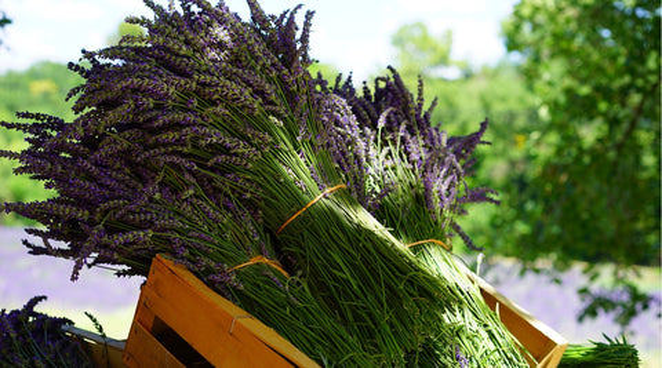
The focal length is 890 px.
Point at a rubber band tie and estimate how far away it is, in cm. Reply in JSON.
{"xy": [309, 204], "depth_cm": 95.8}
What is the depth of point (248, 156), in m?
0.940
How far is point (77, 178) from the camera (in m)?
0.907
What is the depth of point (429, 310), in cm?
96.0
